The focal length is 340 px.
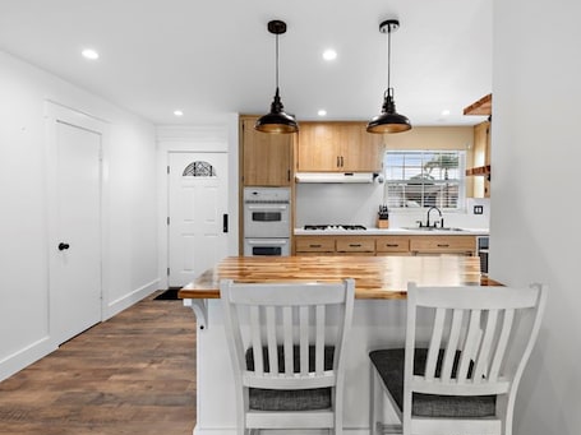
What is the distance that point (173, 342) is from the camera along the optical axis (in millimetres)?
3375

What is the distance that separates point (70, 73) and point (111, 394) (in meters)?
2.72

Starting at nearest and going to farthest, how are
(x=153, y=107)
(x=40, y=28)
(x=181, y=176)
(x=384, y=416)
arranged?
(x=384, y=416)
(x=40, y=28)
(x=153, y=107)
(x=181, y=176)

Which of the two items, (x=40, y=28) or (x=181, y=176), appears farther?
(x=181, y=176)

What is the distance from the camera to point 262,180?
428cm

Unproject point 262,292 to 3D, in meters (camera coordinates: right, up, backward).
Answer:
(-0.09, -0.26, -1.23)

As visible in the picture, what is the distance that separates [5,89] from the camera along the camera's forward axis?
2714 mm

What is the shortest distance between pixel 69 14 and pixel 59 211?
184 cm

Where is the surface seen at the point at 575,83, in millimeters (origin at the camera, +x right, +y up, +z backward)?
(1051, 495, -1191)

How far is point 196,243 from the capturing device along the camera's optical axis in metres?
5.23

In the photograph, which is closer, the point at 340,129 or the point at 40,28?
the point at 40,28

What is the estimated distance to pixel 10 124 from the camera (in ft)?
9.08

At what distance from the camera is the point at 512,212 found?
161cm

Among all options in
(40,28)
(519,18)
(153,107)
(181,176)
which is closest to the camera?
(519,18)

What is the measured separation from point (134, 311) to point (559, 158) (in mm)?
4393

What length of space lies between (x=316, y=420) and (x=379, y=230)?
322cm

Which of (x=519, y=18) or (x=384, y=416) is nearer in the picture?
(x=519, y=18)

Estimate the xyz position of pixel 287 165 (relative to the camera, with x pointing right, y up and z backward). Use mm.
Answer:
(-19, 661, -4243)

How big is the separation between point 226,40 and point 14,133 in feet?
6.13

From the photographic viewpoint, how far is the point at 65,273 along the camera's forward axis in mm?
3395

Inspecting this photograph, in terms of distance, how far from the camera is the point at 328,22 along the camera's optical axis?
212cm

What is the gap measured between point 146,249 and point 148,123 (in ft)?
5.89

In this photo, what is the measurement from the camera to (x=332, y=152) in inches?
179
